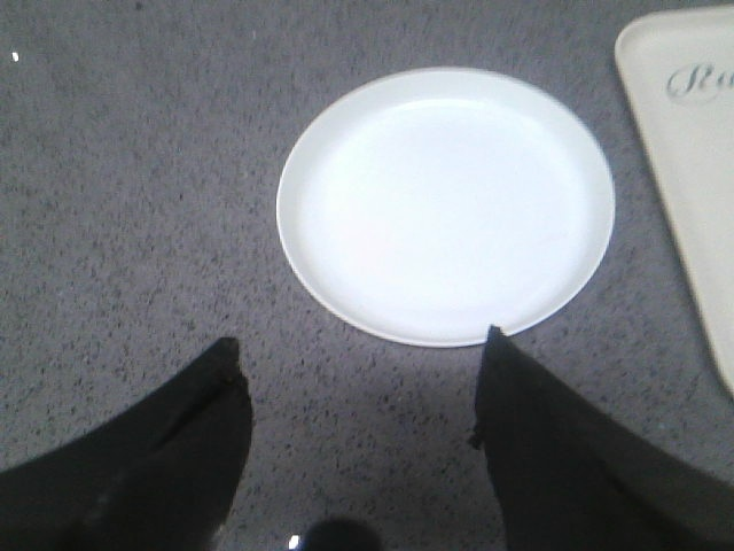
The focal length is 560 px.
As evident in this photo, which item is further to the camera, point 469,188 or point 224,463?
point 469,188

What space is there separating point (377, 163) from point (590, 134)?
4.83 inches

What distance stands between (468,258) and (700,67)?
193mm

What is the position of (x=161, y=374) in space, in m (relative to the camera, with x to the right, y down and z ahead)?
(-0.110, 0.066, 0.301)

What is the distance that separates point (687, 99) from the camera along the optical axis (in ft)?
1.11

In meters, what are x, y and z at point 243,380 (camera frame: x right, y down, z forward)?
(-0.024, 0.025, 0.110)

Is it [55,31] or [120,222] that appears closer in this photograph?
[120,222]

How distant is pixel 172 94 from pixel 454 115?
0.20 metres

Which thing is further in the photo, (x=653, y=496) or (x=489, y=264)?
(x=489, y=264)

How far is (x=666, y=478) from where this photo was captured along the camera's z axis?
0.07 meters

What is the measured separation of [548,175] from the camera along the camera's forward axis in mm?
328

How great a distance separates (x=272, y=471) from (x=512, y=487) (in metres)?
0.20

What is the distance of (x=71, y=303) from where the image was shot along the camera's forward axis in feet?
1.08

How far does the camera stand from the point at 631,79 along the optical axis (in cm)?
34.9

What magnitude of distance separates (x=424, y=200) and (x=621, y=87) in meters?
0.14

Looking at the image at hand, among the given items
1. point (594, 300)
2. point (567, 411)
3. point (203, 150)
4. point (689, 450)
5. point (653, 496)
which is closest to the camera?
point (653, 496)

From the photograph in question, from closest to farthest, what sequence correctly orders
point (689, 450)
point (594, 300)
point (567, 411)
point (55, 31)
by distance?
1. point (567, 411)
2. point (689, 450)
3. point (594, 300)
4. point (55, 31)

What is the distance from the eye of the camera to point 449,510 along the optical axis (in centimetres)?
25.3

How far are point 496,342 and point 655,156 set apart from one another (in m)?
0.25

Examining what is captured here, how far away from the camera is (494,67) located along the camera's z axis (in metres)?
0.38

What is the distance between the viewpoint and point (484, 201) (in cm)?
32.7

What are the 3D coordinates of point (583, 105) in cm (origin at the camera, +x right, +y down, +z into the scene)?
(13.4, -9.0, 35.2)

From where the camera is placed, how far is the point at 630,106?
34.5 centimetres
